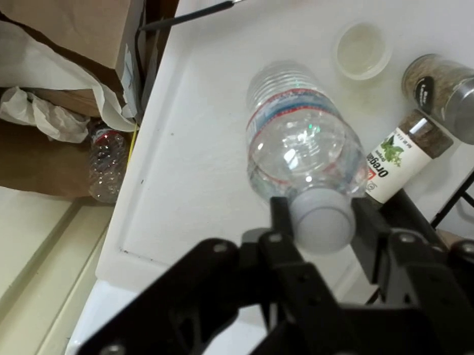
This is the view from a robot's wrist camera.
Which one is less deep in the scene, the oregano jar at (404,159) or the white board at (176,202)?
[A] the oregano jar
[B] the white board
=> A
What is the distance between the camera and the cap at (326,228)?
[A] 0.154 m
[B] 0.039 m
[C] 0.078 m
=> A
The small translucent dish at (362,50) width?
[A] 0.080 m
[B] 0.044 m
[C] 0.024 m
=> B
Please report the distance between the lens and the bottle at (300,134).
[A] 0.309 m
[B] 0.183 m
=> B
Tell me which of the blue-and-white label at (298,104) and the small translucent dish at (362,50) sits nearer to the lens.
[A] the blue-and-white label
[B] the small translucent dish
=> A
